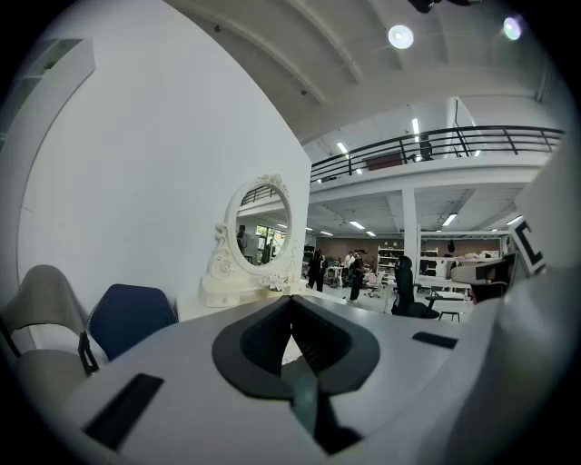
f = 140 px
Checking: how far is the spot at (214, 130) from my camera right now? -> About 64.0 cm
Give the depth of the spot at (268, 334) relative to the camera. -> About 7.5 cm
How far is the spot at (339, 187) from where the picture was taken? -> About 305.6 cm
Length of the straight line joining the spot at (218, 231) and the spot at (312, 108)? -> About 468.3 cm
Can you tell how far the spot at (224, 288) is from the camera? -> About 62.3 cm
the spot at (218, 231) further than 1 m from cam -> No
